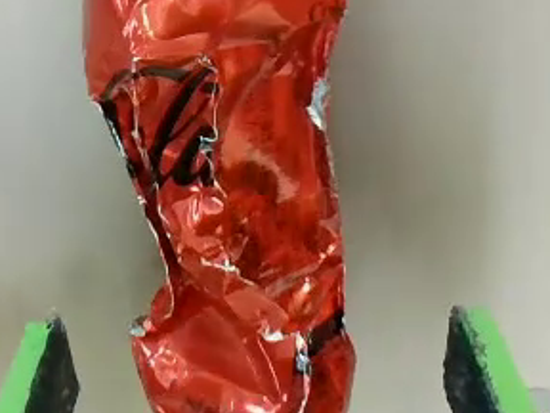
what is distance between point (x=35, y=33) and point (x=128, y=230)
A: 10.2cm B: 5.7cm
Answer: B
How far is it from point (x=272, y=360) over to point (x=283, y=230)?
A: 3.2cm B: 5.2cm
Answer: A
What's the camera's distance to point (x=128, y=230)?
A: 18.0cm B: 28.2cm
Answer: A
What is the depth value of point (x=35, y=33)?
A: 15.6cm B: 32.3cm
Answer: A
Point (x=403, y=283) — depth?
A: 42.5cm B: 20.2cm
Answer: B
